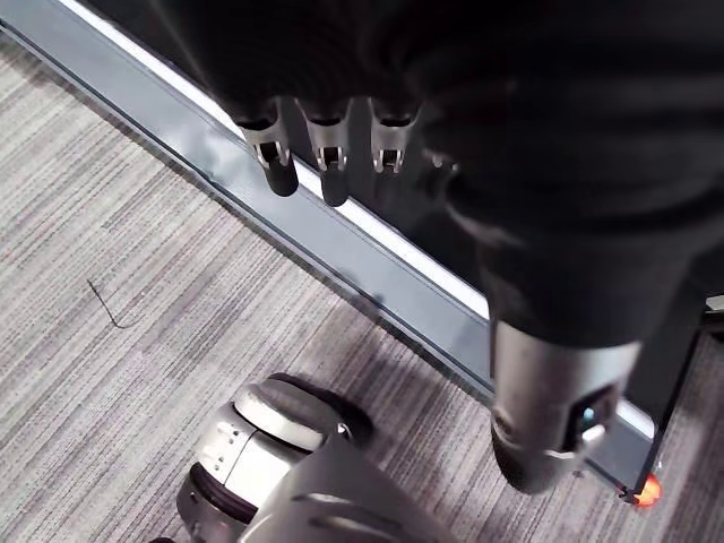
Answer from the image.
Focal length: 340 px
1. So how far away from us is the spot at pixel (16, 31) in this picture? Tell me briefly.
The distance from the camera to the spot at pixel (16, 31) is 0.466 m.
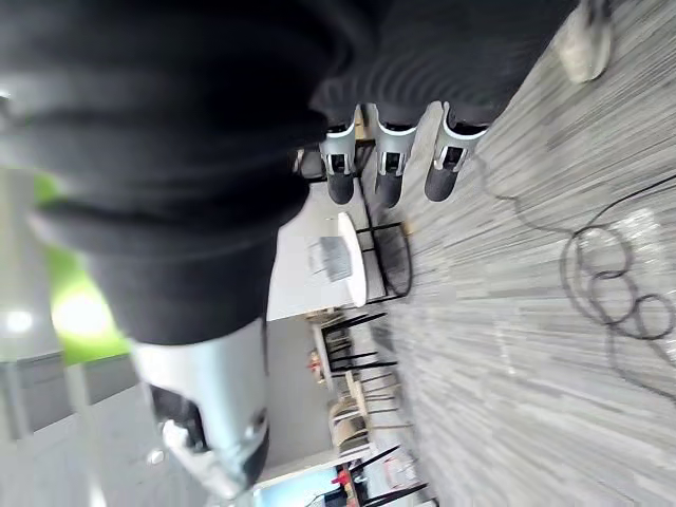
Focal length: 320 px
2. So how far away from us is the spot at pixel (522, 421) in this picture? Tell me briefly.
The distance from the camera to the spot at pixel (522, 421) is 1.368 m.
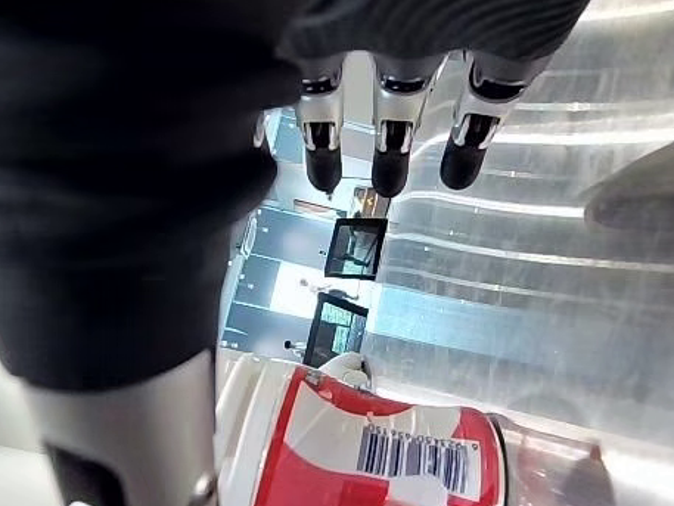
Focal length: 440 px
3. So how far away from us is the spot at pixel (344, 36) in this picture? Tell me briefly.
The distance from the camera to the spot at pixel (344, 36) is 0.076 m.
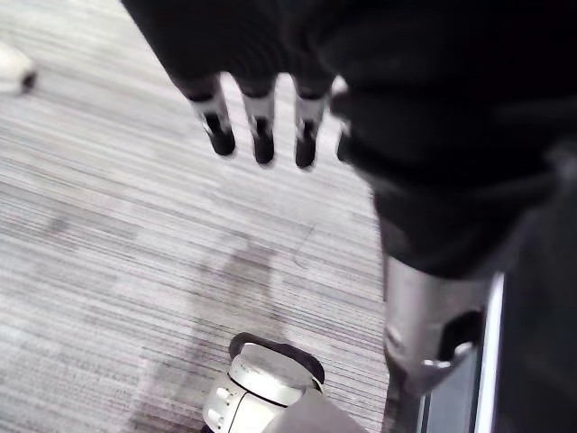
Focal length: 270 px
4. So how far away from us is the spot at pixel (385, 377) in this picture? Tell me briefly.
The distance from the camera to the spot at pixel (385, 377) is 0.522 m.
